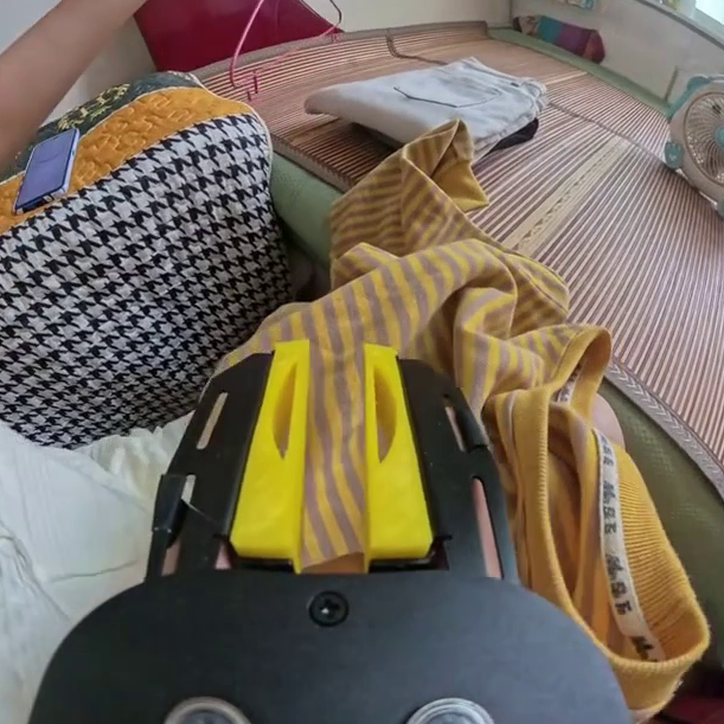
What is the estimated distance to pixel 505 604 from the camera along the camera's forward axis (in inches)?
1.81

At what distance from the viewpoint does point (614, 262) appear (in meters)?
0.416

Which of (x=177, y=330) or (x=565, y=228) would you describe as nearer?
(x=565, y=228)

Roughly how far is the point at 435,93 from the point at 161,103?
47.6cm

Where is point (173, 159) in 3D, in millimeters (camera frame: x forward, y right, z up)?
(377, -268, 293)

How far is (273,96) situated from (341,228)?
0.592 m

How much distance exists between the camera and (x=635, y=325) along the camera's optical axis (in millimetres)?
370

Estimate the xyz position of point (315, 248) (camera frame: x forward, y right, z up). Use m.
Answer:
(0.563, -0.081, 0.202)

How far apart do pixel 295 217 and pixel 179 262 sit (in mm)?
218

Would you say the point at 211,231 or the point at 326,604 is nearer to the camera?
the point at 326,604

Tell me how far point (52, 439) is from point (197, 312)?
402 millimetres

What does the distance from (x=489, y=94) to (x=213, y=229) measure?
544mm

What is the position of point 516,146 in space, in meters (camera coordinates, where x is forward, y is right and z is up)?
(0.542, 0.313, 0.425)

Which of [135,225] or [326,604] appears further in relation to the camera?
[135,225]

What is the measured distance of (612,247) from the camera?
430mm

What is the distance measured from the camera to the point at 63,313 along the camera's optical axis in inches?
14.48

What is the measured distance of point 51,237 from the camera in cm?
30.4

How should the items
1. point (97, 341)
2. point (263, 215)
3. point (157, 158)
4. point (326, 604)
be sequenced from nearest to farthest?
1. point (326, 604)
2. point (157, 158)
3. point (97, 341)
4. point (263, 215)

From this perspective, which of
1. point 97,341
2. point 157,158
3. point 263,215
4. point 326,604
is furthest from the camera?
point 263,215

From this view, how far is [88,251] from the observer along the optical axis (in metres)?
0.352

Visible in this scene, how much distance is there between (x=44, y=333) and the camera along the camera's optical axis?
354 millimetres

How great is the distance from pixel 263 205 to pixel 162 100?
0.910 feet

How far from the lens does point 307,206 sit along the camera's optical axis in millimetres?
527
